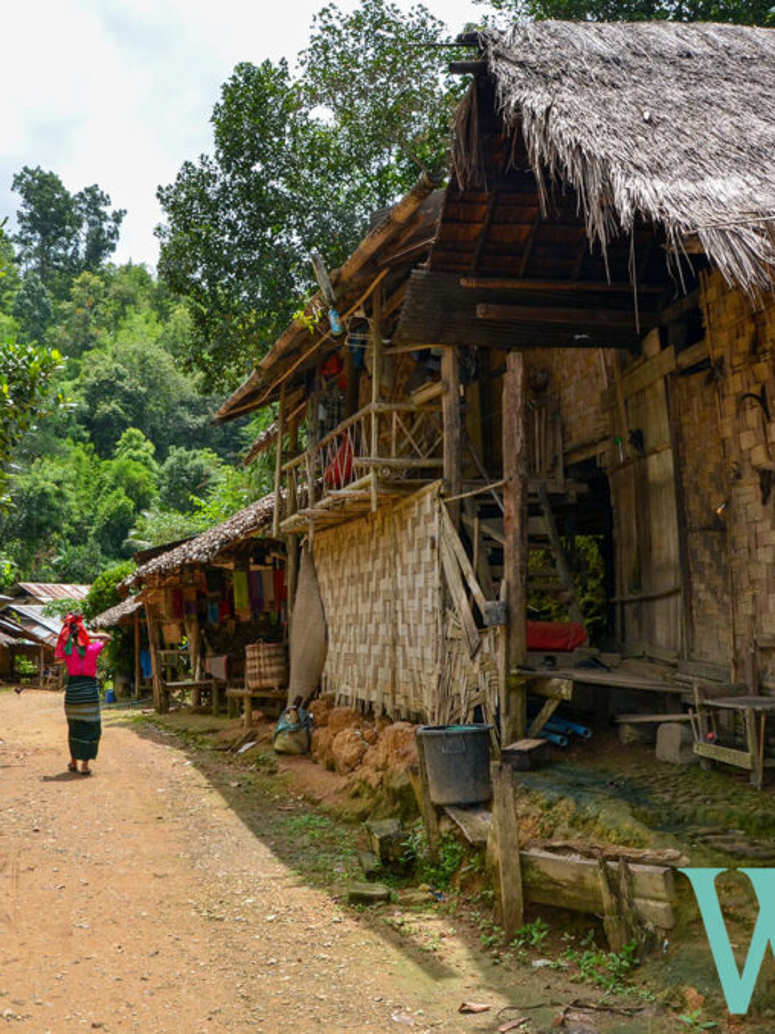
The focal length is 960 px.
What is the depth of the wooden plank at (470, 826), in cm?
668.0
